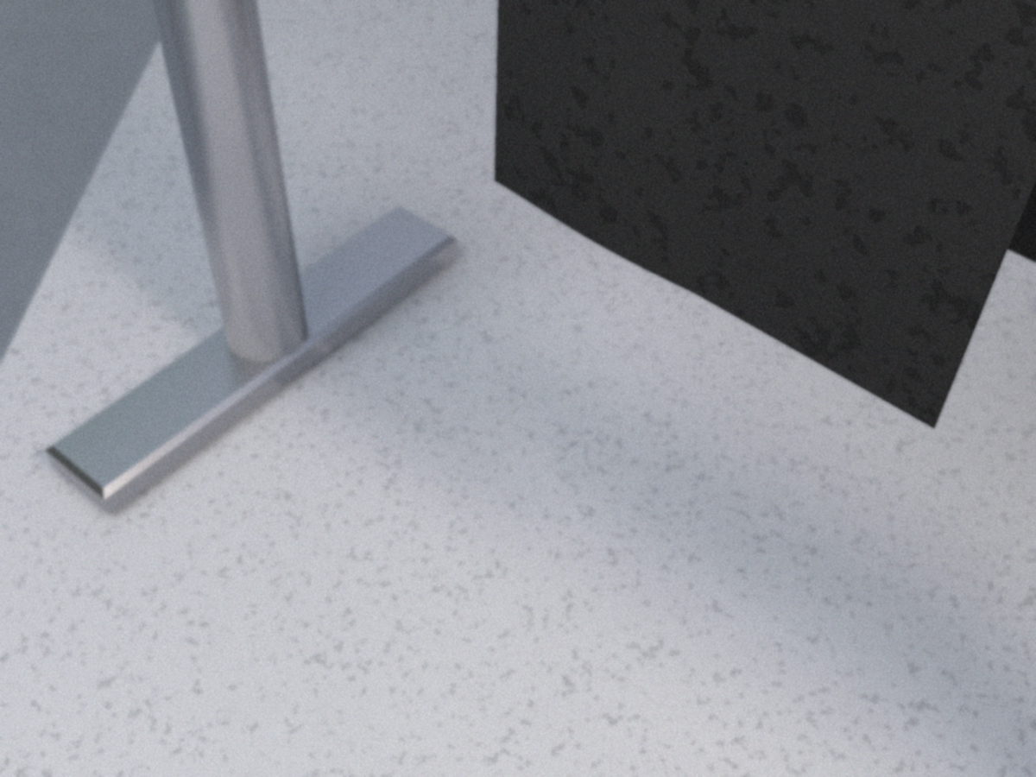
Query: Estimate the distance between the camera and the point at (300, 210).
Result: 19.5 in
Query: is the point at (629, 13) closer than 5 in to the camera
Result: no
Query: Would you say the point at (524, 453) or the point at (175, 63) is farther from the camera?
Result: the point at (524, 453)
